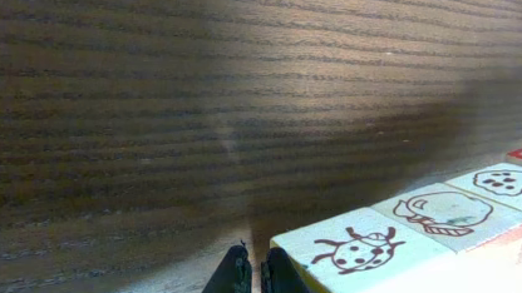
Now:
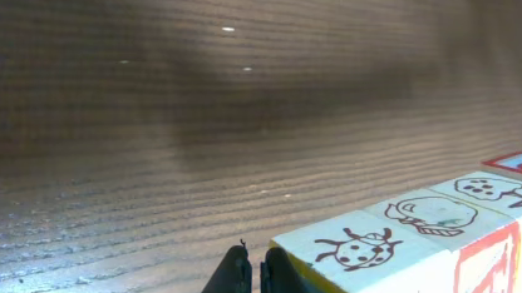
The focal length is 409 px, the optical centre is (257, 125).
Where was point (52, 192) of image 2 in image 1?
[133, 105]
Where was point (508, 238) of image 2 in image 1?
moved
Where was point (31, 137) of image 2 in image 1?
[110, 23]
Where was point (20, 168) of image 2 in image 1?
[94, 66]
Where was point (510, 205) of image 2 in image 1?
moved
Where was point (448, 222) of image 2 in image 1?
moved
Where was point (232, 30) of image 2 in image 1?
out of view
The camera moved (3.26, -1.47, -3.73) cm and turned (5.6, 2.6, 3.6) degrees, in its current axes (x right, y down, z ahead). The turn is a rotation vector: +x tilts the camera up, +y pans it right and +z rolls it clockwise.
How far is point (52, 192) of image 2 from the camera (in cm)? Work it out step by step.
Match in image 1: (133, 105)
Lens distortion: small
Without the rotation = (133, 105) rotated by (-5.6, -2.6, -3.6) degrees = (113, 154)
Parallax in x = 113 - 52 = 61 px
Pixels from centre = 113 - 257 = -144 px
Depth = (focal length × move right - pixels from centre × move ahead) / parallax = (409 × 3.26 - (-144) × (-3.73)) / 61 = (1333.34 - 537.12) / 61 = 796.22 / 61 = 13.1 cm
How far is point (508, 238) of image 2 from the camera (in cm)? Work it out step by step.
Match in image 1: it moved, so can't triangulate
Estimated depth ≈ 10.8 cm
